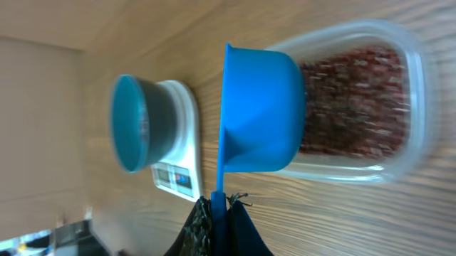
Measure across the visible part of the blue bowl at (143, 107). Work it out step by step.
Physical size ≈ 13.6 cm
Edges: (143, 80), (143, 167)
Size in the image = 167 - 80 = 87 px
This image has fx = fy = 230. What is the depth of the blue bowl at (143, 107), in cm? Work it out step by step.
Depth = focal length · physical size / size in the image = 230 · 13.6 / 87 = 36.0 cm
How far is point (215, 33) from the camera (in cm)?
37.2
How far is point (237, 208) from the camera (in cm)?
7.9
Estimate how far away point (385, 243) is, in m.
0.213
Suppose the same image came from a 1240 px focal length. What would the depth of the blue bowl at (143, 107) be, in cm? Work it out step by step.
Depth = focal length · physical size / size in the image = 1240 · 13.6 / 87 = 193.8 cm
